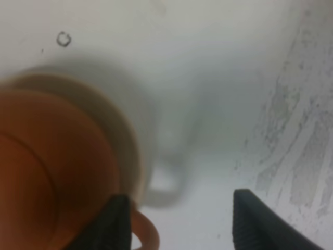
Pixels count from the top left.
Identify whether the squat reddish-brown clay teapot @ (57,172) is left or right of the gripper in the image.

left

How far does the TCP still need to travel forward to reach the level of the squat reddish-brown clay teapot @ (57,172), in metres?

0.008

